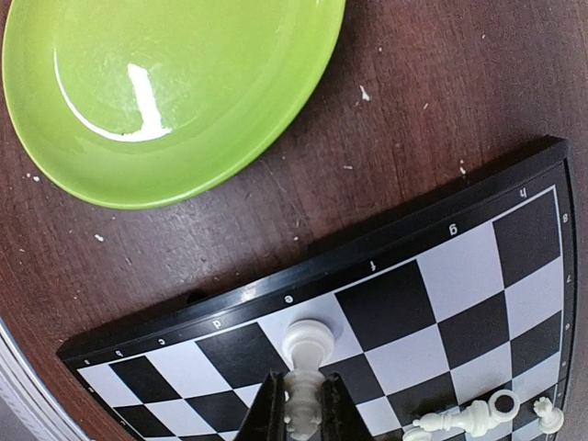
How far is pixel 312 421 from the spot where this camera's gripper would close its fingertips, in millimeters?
19

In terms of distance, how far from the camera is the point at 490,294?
10.6 centimetres

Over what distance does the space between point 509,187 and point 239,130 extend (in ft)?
0.31

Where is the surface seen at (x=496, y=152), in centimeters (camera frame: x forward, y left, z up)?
(10.6, -7.9, 2.6)

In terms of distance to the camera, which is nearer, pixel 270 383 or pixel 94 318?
pixel 270 383

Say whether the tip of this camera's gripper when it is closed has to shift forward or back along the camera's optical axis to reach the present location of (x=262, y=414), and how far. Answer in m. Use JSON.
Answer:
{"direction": "back", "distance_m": 0.026}

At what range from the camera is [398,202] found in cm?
11.4

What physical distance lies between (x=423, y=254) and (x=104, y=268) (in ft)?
0.47

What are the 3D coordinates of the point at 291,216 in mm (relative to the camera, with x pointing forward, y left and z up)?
(118, 3, 1)

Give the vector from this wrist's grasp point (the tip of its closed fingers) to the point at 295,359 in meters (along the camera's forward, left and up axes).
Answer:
(0.006, 0.003, 0.007)

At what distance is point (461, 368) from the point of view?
118 mm

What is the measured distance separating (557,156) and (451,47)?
58mm

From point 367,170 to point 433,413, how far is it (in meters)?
0.12

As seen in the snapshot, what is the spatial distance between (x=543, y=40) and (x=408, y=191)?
9.4cm

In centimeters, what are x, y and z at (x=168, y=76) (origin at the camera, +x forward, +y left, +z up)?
(10.1, 4.8, 5.3)

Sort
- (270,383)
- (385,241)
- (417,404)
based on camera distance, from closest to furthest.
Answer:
(270,383) < (385,241) < (417,404)

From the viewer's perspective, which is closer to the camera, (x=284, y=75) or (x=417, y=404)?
(x=284, y=75)

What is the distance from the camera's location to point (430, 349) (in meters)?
0.12

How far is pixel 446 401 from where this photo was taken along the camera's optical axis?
0.409 feet

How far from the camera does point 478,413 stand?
0.11m

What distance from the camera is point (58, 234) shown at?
0.422 ft

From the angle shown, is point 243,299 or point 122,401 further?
point 122,401

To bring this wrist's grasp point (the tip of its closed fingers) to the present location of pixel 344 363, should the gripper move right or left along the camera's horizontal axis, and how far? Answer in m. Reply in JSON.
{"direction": "right", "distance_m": 0.017}

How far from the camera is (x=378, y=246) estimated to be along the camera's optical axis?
0.10 meters

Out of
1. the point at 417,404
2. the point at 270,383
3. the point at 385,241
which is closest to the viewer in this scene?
the point at 270,383

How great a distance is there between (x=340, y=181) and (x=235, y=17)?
7.1 cm

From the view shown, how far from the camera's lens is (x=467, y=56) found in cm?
9.6
